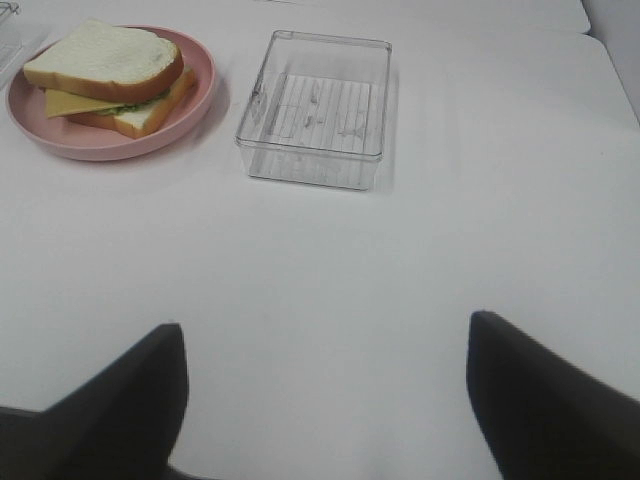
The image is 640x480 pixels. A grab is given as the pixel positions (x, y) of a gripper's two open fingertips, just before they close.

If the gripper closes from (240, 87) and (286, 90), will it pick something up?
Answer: Yes

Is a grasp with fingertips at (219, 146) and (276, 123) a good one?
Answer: Yes

